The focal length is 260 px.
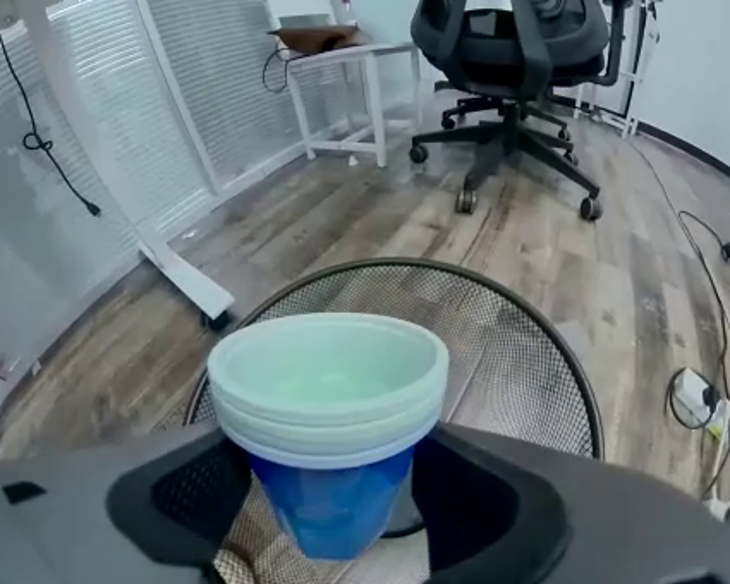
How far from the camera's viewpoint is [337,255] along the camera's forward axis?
616mm

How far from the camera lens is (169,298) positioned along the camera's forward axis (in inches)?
22.31

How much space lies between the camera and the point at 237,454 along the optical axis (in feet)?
0.220

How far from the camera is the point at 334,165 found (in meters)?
1.002

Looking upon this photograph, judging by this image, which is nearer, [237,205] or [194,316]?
[194,316]

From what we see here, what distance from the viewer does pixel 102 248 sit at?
59.0cm

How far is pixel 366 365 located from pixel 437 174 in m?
0.922

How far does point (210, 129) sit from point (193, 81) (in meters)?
0.187

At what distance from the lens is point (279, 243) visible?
2.224 feet

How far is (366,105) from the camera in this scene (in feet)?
4.657

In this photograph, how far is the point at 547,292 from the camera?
1.588 ft

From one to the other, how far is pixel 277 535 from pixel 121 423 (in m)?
0.385

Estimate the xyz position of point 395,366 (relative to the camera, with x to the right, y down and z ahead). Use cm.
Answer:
(1.1, 2.5, 8.6)

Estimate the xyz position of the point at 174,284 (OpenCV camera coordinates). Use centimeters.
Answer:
(-52.1, -2.4, 59.9)

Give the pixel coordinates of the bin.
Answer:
[538,361]

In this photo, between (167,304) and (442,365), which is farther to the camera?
(167,304)

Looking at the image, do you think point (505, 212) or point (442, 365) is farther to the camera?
point (505, 212)

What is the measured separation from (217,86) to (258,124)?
0.234m

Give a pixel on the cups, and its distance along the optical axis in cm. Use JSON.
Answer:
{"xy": [328, 378], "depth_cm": 8.9}
